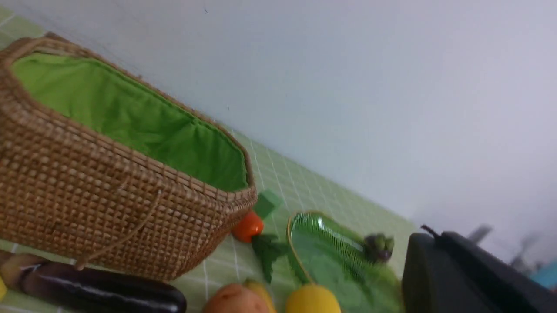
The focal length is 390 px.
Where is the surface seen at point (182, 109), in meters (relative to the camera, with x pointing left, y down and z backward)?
(0.117, -0.061, -0.466)

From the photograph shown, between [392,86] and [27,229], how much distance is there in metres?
0.736

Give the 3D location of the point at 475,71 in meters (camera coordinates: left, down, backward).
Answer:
(-0.433, -0.201, -0.880)

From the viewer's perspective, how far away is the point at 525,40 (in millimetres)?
858

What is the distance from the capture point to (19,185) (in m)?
0.301

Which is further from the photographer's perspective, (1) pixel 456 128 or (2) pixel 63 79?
(1) pixel 456 128

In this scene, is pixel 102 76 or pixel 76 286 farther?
pixel 102 76

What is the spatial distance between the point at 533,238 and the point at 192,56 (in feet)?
4.019

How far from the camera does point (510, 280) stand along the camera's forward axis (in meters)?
0.086

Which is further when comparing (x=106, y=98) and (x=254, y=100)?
(x=254, y=100)

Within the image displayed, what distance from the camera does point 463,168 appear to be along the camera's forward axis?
3.416 feet

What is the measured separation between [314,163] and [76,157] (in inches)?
26.83

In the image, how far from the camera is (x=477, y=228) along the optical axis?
3.928 ft

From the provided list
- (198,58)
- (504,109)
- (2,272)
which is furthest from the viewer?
(504,109)

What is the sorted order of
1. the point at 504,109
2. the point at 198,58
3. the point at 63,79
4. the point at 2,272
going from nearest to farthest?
1. the point at 2,272
2. the point at 63,79
3. the point at 198,58
4. the point at 504,109

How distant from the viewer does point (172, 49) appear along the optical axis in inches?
28.55

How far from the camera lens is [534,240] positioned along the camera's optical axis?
4.265 feet

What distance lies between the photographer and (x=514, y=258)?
1.324 meters

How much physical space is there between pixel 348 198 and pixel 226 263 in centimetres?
50.8

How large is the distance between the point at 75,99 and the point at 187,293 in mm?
239

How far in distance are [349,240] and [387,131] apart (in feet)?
1.112

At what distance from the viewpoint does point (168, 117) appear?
18.54 inches

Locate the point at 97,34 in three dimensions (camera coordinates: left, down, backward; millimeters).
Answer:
(319, -220, -684)
